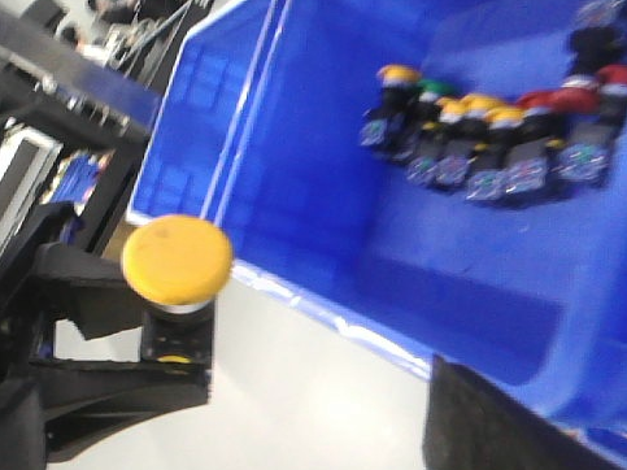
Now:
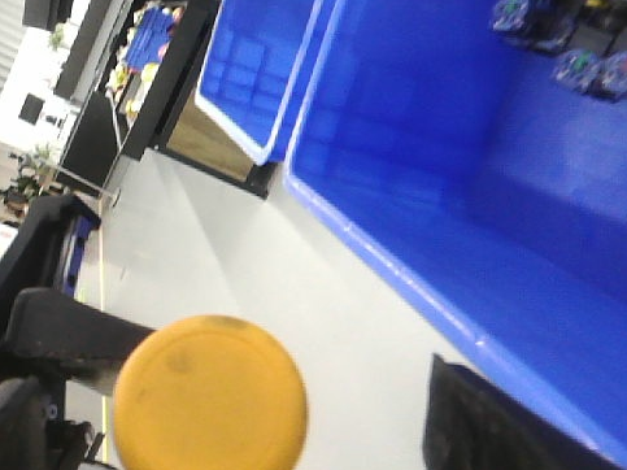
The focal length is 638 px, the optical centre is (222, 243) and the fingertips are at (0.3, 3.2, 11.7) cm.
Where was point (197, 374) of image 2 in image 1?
[172, 237]
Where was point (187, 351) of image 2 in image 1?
[166, 228]
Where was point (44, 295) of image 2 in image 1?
[54, 245]
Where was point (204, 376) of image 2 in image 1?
[176, 238]
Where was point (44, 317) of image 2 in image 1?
[58, 257]
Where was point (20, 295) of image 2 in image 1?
[40, 247]
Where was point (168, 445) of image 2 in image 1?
[157, 268]
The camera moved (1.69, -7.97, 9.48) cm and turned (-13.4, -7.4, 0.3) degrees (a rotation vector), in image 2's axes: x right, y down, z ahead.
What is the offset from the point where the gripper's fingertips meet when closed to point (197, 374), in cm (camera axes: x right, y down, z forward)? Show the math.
Same point in image 1: (172, 237)
Lens distortion: small
With the camera's turn undone = (172, 237) rotated by (13.4, 7.4, -0.3) degrees = (254, 85)
Parallax in y = 85 - 374 = -289 px
Pixels from centre = 85 - 243 = -158 px
Depth = (focal length · move down - pixels from centre · move ahead) / parallax = (638 · (-7.97) - (-158) · 9.48) / (-289) = (-5084.86 - (-1497.84)) / (-289) = -3587.02 / (-289) = 12.4 cm
Right of the camera = (x - centre x) · depth / focal length = (197 - 222) · 12.4 / 638 = -0.5 cm
Down from the camera = (y - centre y) · depth / focal length = (374 - 243) · 12.4 / 638 = 2.5 cm
Offset = (right, down, depth) - fingertips = (-0.5, 2.5, 12.4) - (0.3, 3.2, 11.7) = (-0.8, -0.7, 0.7) cm
Between the fingers? maybe
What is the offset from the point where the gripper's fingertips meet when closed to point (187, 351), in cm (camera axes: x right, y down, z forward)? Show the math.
Same point in image 1: (166, 228)
Lens distortion: small
With the camera's turn undone = (166, 228) rotated by (13.4, 7.4, -0.3) degrees = (248, 75)
Parallax in y = 75 - 351 = -276 px
Pixels from centre = 75 - 243 = -168 px
Depth = (focal length · move down - pixels from centre · move ahead) / parallax = (638 · (-7.97) - (-168) · 9.48) / (-276) = (-5084.86 - (-1592.64)) / (-276) = -3492.22 / (-276) = 12.7 cm
Right of the camera = (x - centre x) · depth / focal length = (187 - 222) · 12.7 / 638 = -0.7 cm
Down from the camera = (y - centre y) · depth / focal length = (351 - 243) · 12.7 / 638 = 2.1 cm
Offset = (right, down, depth) - fingertips = (-0.7, 2.1, 12.7) - (0.3, 3.2, 11.7) = (-1.0, -1.1, 1.0) cm
Between the fingers? maybe
